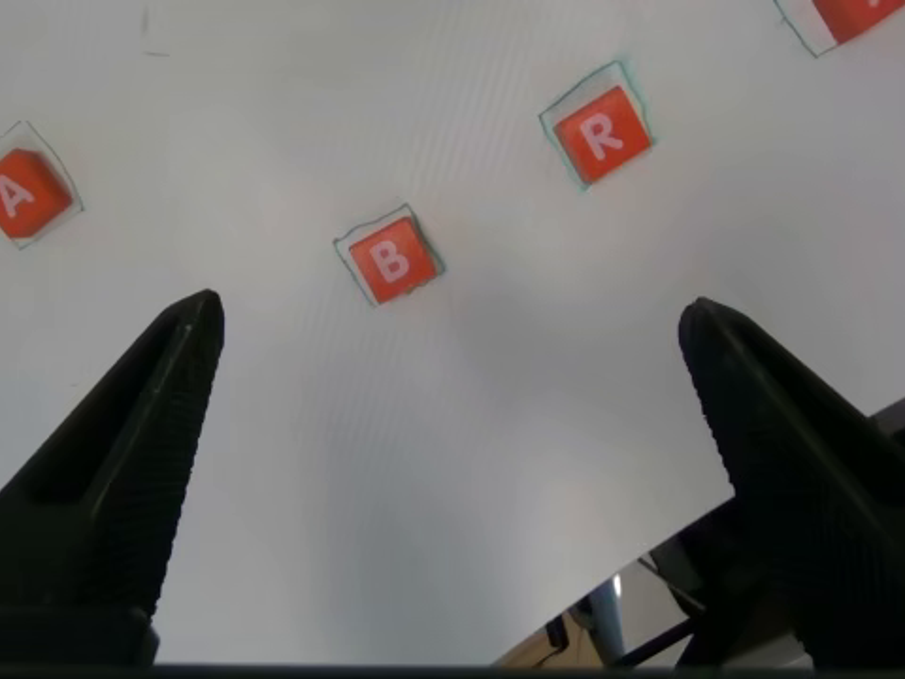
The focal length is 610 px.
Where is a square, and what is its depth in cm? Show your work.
Position in the image: (383, 248)
Edges: (353, 276), (423, 236)
Span in pixels = sqrt((423 - 353)^2 + (276 - 236)^2) = 81 px
Actual span: about 3.6 cm
Distance from the camera = focal length * actual span / span in pixels = 610 * 3.6 / 81 = 27.1 cm
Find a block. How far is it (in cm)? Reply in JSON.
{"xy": [19, 189], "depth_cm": 27.6}
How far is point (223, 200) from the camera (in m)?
0.286
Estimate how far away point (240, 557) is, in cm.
31.8
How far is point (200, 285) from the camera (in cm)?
29.4
